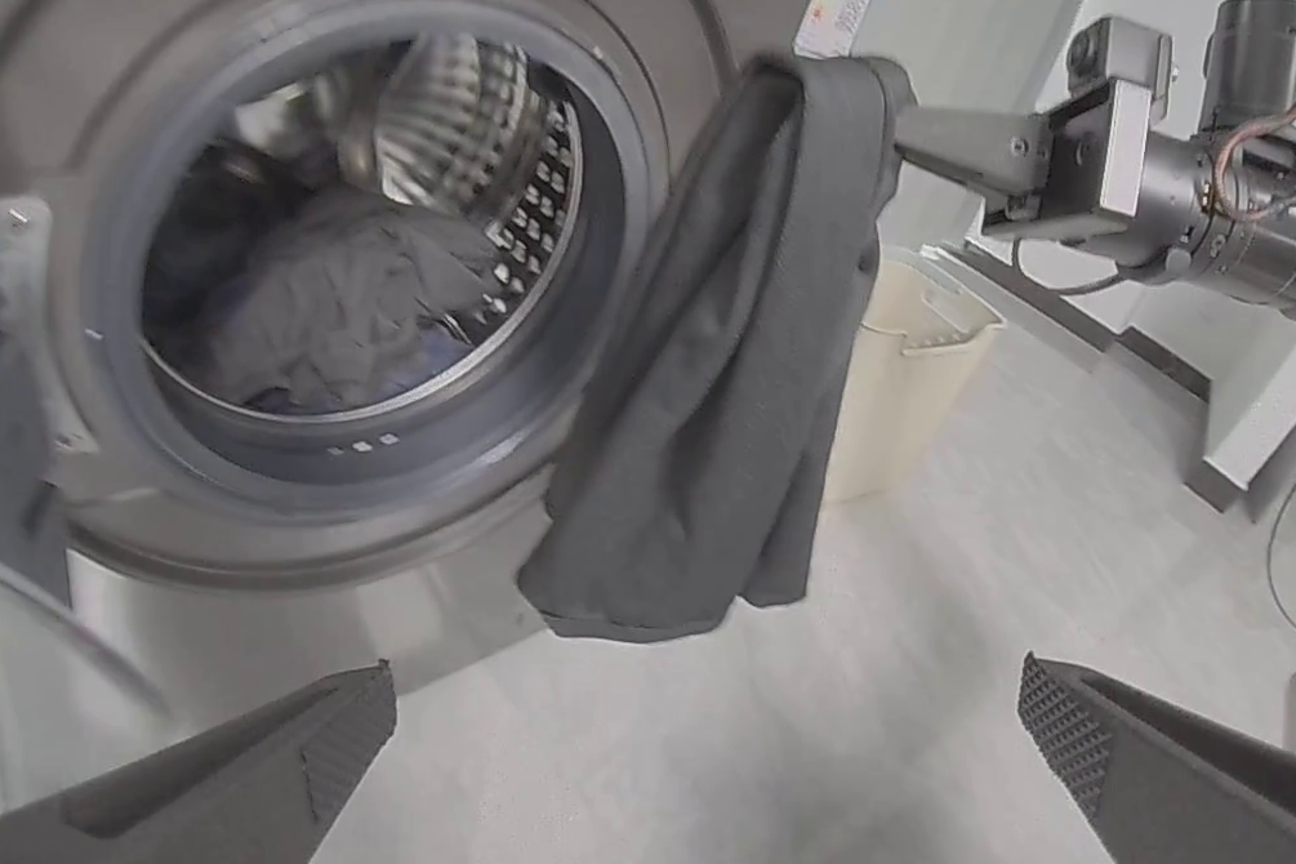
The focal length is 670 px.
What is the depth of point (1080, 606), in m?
1.025
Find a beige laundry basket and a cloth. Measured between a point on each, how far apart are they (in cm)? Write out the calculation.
Beige laundry basket: pixel (904, 382), depth: about 92.7 cm
Cloth: pixel (698, 451), depth: about 25.0 cm
Difference in the image plane: about 30.0 cm
Depth difference = 92.7 - 25.0 = 67.7 cm
Distance = sqrt(difference in the image plane^2 + depth difference^2) = sqrt(30.0^2 + 67.7^2) = 74.0 cm
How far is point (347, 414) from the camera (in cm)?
44.8
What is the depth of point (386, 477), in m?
0.408
